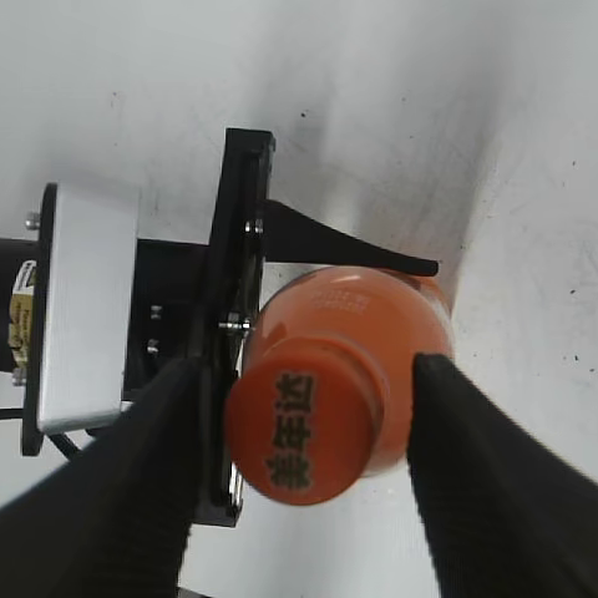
the bottle near column 319, row 404 camera distance - 11 cm
